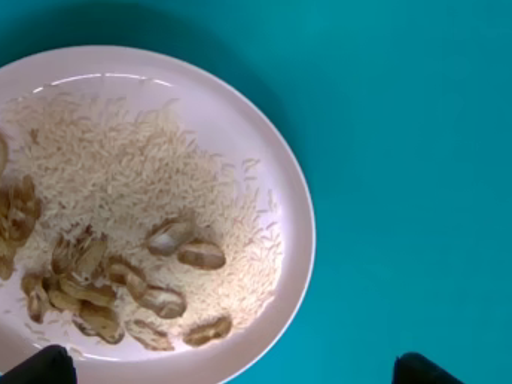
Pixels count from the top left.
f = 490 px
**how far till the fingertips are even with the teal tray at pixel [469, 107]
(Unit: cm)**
approx. 16.0 cm

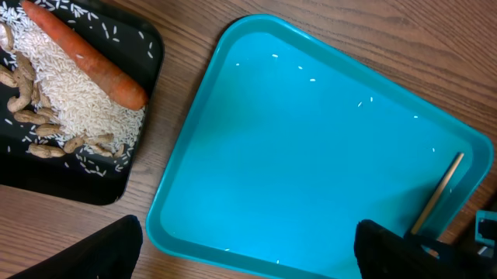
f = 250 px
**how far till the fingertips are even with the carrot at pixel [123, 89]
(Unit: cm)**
approx. 15.7 cm

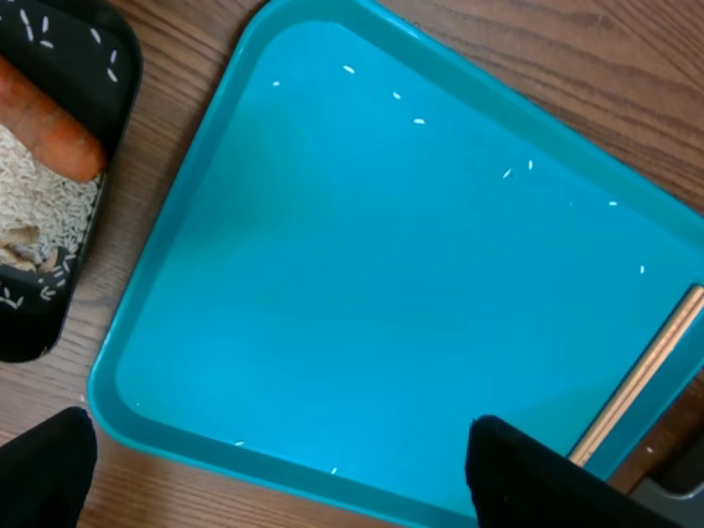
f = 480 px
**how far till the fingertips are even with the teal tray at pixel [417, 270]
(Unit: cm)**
approx. 21.1 cm

